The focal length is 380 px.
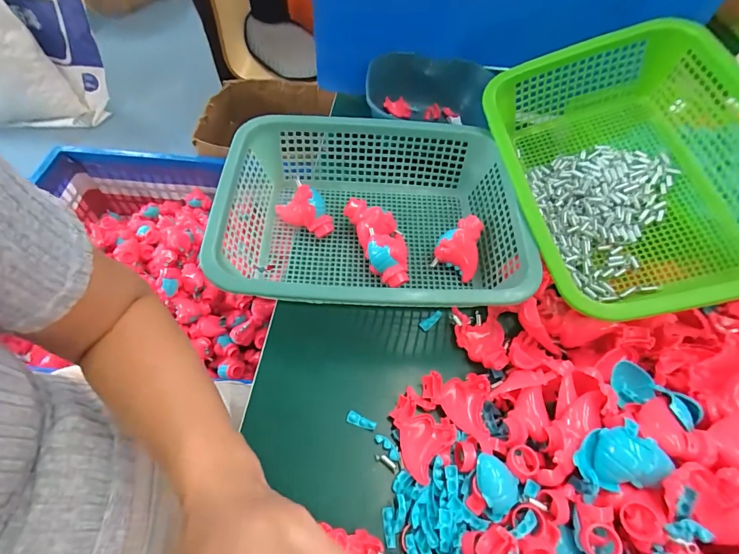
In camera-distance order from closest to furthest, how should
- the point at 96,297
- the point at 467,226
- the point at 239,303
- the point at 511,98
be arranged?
1. the point at 96,297
2. the point at 467,226
3. the point at 511,98
4. the point at 239,303

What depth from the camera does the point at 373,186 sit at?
55.5 cm

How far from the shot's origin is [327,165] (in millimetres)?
532

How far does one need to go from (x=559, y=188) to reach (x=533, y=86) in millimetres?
147

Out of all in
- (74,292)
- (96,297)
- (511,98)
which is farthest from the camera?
(511,98)

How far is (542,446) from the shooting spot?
0.350 m

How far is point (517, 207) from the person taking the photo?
1.444ft

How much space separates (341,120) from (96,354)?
1.226 ft

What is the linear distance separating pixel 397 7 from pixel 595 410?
0.739 m

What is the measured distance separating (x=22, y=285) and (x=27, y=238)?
0.027 metres

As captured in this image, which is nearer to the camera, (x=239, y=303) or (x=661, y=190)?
(x=661, y=190)

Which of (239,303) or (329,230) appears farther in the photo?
(239,303)

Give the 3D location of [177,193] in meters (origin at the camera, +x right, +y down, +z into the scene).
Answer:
(-0.543, -0.235, 1.066)

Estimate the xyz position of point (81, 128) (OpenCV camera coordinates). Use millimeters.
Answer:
(-1243, -642, 1630)

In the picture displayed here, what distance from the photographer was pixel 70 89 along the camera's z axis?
5.288 feet

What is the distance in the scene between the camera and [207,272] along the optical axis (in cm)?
36.3

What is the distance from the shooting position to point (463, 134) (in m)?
0.499

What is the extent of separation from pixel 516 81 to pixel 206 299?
2.408 feet

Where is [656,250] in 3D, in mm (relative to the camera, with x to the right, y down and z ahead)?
(347, -33, 457)

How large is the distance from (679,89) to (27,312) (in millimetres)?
742

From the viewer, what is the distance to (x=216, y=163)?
99.6 centimetres

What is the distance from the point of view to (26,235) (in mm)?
214
